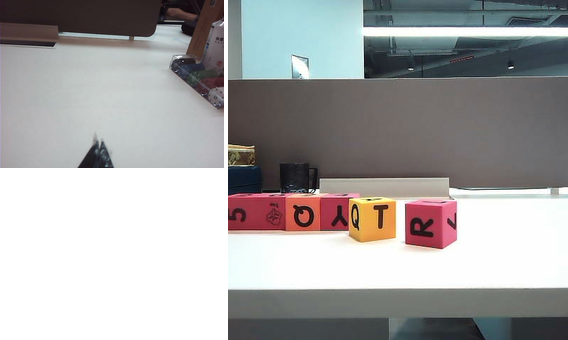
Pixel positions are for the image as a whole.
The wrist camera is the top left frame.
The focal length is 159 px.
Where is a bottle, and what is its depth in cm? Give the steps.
Position in the image: (217, 43)
Opposite edges: (212, 23), (212, 69)
Size in pixels = 69 - 23 = 46 px
Physical size ≈ 12.7 cm
Depth = focal length × physical size / size in pixels = 159 × 12.7 / 46 = 43.9 cm
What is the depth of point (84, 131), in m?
0.282
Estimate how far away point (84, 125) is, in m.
0.295
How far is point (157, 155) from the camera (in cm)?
25.4
